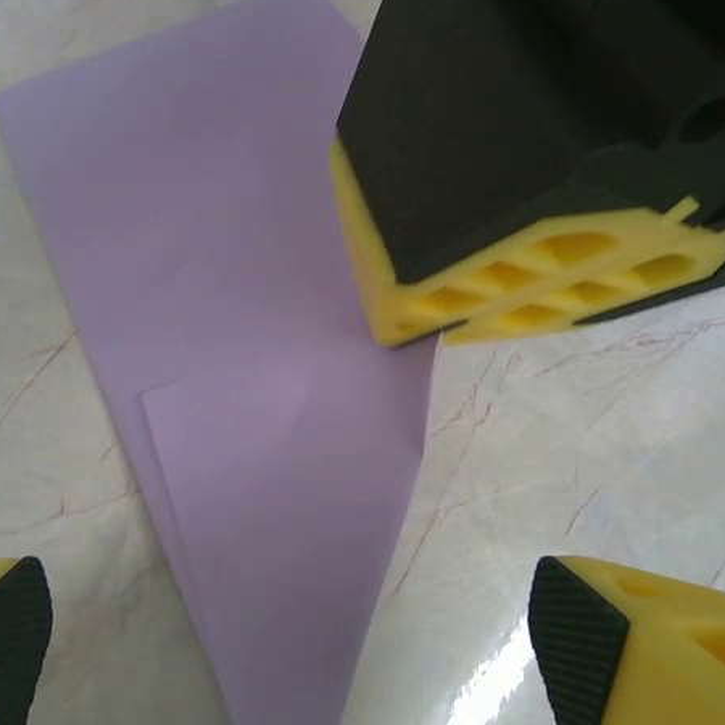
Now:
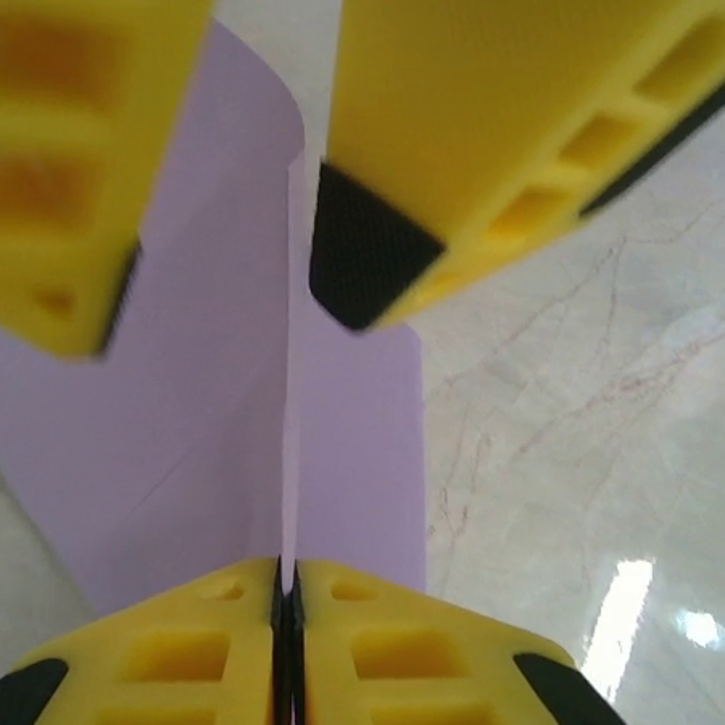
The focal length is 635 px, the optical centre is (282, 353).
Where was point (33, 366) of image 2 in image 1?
[149, 206]
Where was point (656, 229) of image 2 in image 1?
hidden
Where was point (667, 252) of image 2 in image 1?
hidden
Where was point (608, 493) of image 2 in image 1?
[608, 422]
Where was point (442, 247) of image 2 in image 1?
moved
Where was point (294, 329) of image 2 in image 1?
hidden
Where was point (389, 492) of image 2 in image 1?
[431, 375]
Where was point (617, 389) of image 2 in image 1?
[634, 342]
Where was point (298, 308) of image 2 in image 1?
hidden
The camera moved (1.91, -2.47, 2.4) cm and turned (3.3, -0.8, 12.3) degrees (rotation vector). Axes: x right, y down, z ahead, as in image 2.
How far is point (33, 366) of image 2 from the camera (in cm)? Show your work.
Same point in image 1: (149, 206)
Lens distortion: small
With the camera's turn undone = (149, 206) rotated by (-3.3, 0.8, -12.3) degrees = (135, 274)
Parallax in x = 135 - 33 = 102 px
Pixels from centre = 135 - 282 = -147 px
Depth = (focal length × move right - pixels from centre × move ahead) / parallax = (635 × 1.91 - (-147) × 2.4) / 102 = (1212.85 - (-352.8)) / 102 = 1565.65 / 102 = 15.3 cm
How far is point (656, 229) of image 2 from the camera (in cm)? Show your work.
Same point in image 1: hidden, so can't triangulate
Estimated depth ≈ 19.3 cm
